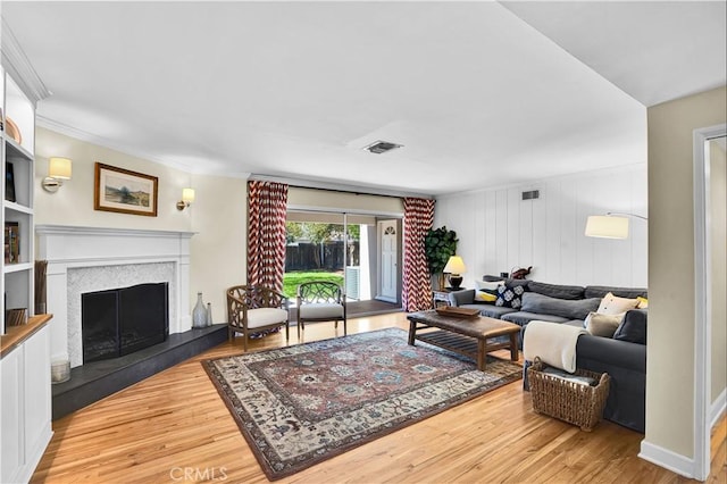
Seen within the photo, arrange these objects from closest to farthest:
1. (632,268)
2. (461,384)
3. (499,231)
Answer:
1. (461,384)
2. (632,268)
3. (499,231)

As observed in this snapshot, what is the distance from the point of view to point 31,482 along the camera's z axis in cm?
199

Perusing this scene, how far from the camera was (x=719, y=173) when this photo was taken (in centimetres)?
271

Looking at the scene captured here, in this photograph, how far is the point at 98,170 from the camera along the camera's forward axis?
11.4ft

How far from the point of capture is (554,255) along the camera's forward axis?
5422 millimetres

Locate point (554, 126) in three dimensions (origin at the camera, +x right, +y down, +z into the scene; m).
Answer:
(1.68, -1.01, 3.12)

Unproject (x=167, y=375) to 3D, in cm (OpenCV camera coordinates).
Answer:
(-199, 136, 361)

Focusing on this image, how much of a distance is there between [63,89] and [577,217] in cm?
586

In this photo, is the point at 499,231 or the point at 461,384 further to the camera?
the point at 499,231

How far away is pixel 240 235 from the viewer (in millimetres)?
5180

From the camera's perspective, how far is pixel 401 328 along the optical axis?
5570mm

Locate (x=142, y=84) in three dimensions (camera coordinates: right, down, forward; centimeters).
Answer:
(-144, -103, 232)

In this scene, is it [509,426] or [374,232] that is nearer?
[509,426]

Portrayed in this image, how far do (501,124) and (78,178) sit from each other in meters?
3.88

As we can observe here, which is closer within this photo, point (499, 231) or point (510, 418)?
point (510, 418)

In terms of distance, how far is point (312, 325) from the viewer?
229 inches

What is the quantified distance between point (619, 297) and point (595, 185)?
1.59 meters

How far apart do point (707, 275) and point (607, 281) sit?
126 inches

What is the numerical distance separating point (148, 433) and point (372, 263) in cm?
545

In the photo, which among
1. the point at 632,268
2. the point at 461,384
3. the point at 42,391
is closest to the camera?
the point at 42,391

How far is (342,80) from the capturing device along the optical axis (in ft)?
7.36

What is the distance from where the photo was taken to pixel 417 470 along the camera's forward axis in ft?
6.87

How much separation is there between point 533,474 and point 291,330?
162 inches
